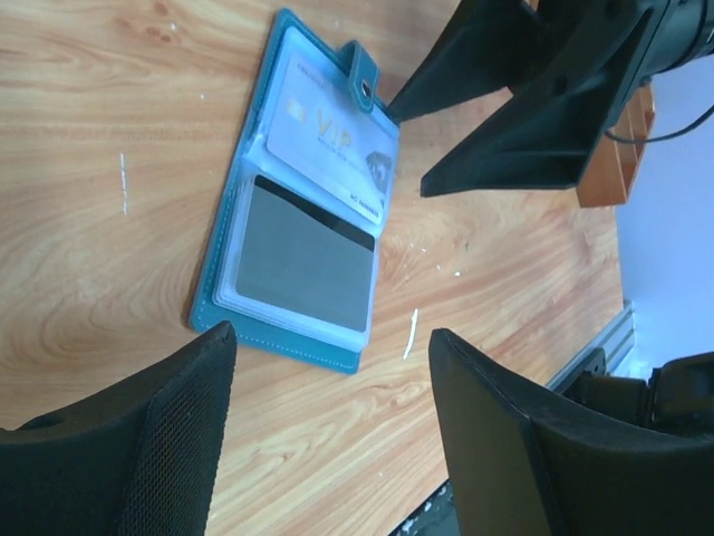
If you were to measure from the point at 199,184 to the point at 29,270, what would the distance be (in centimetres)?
7.2

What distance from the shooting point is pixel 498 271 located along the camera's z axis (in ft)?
1.34

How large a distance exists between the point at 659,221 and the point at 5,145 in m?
0.83

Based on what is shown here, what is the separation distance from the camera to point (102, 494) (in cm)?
6.3

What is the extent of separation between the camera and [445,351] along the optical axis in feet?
0.42

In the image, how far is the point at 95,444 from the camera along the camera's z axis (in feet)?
0.20

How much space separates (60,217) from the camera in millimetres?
156

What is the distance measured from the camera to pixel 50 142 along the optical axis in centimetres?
15.4

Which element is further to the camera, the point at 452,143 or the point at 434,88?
the point at 452,143

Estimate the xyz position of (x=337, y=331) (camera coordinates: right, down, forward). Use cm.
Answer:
(-1.0, 3.1, 23.8)

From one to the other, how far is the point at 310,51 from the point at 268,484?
0.21m

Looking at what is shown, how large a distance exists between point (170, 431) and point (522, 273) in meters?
0.41

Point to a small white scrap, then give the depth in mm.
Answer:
[412, 334], 310 mm

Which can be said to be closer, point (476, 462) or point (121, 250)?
point (476, 462)

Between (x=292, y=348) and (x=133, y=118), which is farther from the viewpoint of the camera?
(x=292, y=348)

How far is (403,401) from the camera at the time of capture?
301 mm

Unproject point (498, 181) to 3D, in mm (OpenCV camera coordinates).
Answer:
(74, -45, 257)

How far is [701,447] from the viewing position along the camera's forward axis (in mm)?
44
